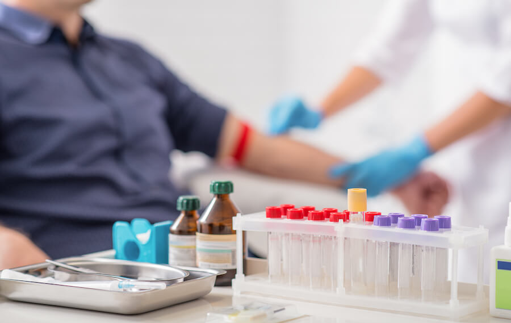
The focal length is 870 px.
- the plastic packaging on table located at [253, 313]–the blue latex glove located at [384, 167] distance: 88.9 centimeters
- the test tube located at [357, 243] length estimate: 10.1 centimeters
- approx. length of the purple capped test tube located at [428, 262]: 7.7 centimeters
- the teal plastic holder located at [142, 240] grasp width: 6.3 centimeters
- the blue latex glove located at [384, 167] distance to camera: 161.7 centimeters
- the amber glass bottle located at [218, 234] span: 10.8 centimeters
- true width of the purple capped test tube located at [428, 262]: 1.3 centimeters
